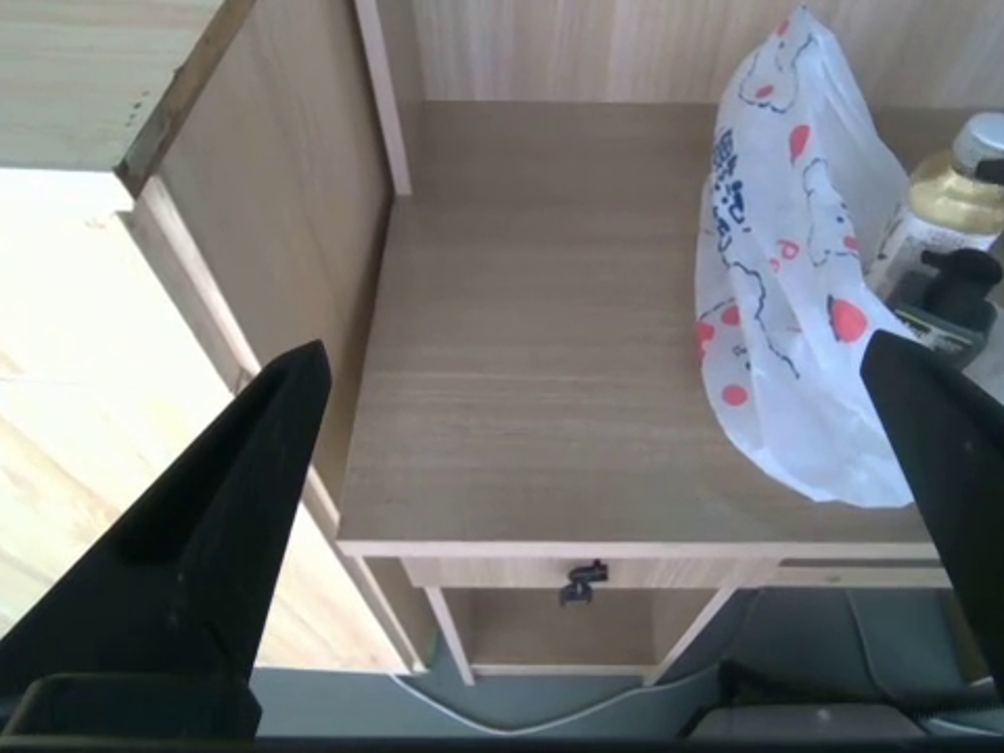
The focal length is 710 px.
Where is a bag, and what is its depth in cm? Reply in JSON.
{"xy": [806, 185], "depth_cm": 44.6}
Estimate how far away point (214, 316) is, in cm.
36.1
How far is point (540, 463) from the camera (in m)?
0.493
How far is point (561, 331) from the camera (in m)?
0.560
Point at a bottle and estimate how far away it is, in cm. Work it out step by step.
Position in the image: (954, 210)
Opposite edges: (909, 189), (1000, 231)
Span in the image = √((1000 − 909)² + (231 − 189)²) = 100 px
Real span ≈ 6.0 cm
Distance from the camera = focal length × real span ÷ span in the image = 710 × 6.0 ÷ 100 = 42.6 cm
